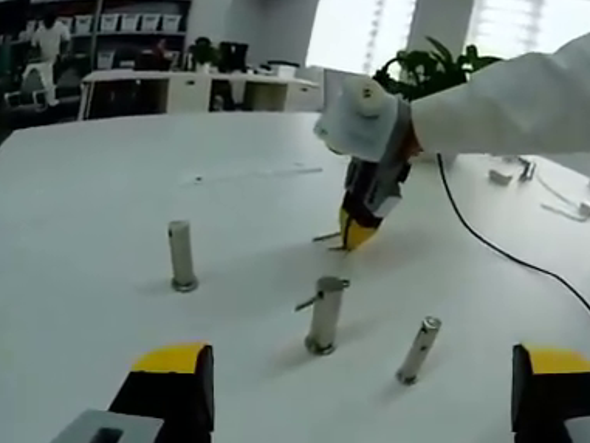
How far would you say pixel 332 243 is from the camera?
40.2 cm

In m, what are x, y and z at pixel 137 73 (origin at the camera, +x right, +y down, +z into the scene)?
(-1.596, -1.371, 2.689)

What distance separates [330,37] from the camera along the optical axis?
3612mm

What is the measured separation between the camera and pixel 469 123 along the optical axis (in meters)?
0.244

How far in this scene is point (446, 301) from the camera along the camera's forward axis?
0.318m

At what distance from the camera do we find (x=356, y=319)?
28.7 centimetres

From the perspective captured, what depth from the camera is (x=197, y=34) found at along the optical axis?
14.611 feet

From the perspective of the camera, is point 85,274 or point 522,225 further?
point 522,225

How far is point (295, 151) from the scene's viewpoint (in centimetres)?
75.7

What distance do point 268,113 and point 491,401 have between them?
1136 millimetres

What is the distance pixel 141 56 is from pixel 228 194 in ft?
12.681

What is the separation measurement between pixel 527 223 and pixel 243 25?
548.5cm

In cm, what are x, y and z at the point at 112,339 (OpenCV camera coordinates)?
(-15.3, 9.6, 22.6)

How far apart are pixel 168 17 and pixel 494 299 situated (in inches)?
211.63

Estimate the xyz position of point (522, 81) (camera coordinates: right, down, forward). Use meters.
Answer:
(0.183, -0.117, 0.204)

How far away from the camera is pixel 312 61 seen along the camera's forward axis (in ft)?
12.929

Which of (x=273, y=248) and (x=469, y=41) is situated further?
(x=469, y=41)

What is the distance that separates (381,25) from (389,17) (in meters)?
0.132

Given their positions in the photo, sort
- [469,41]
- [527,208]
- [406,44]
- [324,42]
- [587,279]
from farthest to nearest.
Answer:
[324,42], [406,44], [469,41], [527,208], [587,279]

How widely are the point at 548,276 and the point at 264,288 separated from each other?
398 mm

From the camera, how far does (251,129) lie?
91.1cm

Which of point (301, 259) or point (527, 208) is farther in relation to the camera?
point (527, 208)

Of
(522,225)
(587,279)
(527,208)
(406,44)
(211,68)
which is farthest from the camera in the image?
(211,68)
